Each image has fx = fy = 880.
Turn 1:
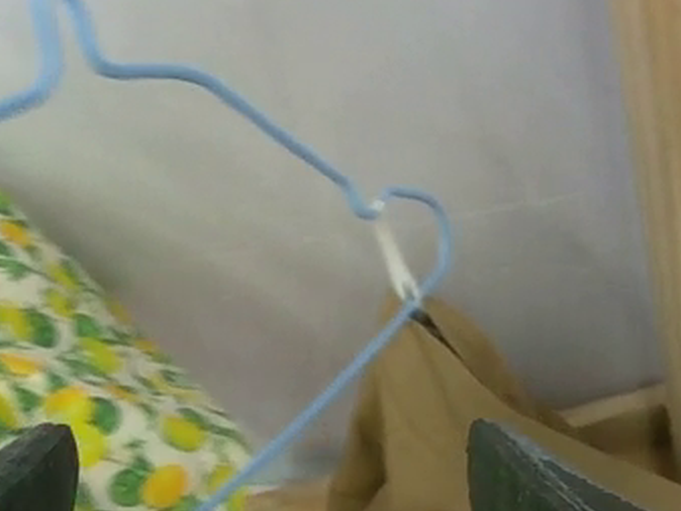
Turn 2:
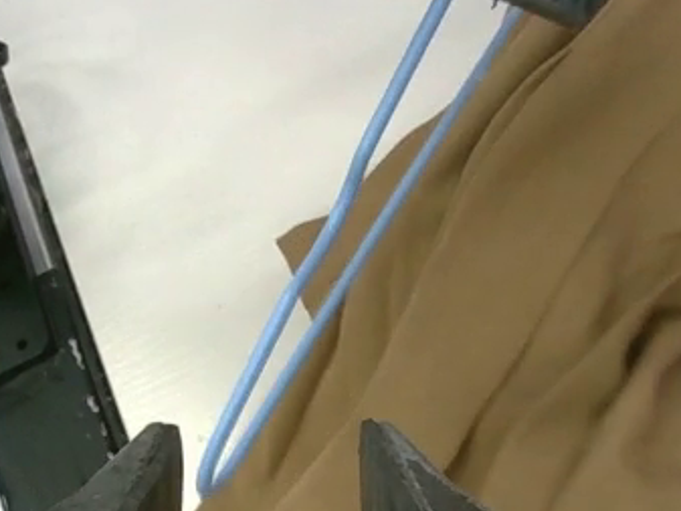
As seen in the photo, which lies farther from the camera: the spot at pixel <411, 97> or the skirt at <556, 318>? The spot at pixel <411, 97>
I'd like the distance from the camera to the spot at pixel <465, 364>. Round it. 12 inches
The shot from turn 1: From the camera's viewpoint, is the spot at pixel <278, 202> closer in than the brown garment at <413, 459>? No
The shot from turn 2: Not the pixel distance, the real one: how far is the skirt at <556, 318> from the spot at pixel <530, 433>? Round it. 2 inches
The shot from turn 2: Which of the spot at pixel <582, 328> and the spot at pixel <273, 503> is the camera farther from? The spot at pixel <273, 503>
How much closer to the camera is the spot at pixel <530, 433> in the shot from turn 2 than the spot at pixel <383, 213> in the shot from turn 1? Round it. 9 inches
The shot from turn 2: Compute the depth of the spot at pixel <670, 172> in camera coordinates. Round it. 13 inches
